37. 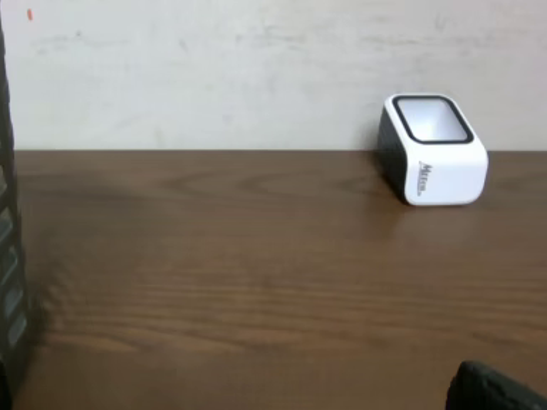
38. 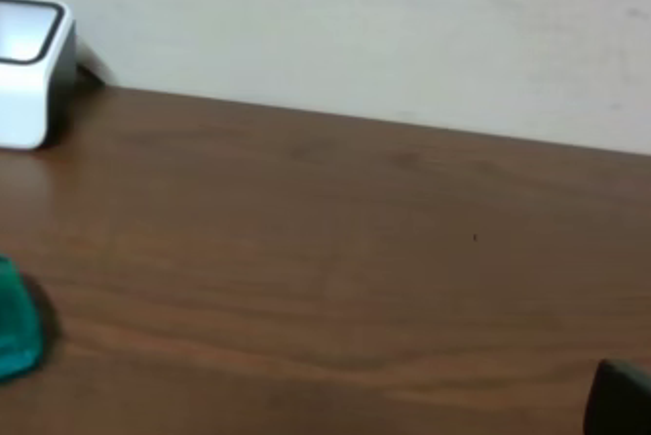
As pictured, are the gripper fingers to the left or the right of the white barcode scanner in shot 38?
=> Right
